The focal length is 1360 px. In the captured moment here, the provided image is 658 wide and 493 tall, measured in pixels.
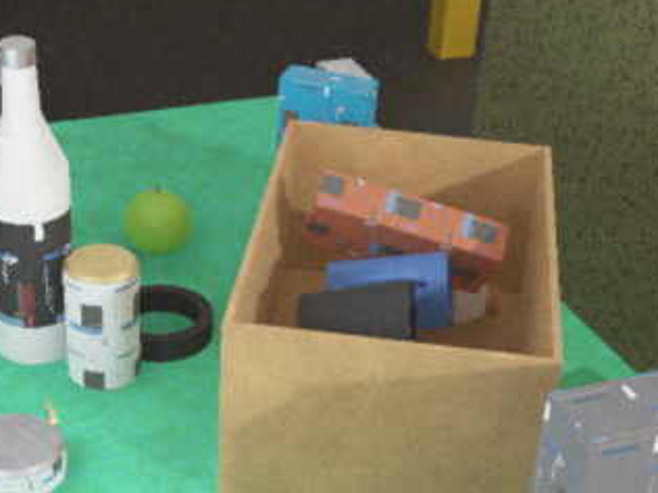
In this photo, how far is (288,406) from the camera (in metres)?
1.067

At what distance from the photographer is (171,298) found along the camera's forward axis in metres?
1.349

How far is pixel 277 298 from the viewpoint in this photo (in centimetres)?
138.4

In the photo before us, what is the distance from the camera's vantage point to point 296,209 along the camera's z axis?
140.5 cm

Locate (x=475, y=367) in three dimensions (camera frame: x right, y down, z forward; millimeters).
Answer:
(111, 92, 1029)

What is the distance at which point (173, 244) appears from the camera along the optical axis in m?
1.429

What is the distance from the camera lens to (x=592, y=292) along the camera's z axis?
1.779 metres

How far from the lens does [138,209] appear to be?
1.420 m

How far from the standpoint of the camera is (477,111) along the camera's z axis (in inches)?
78.26

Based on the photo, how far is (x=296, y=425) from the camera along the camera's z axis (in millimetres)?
1075
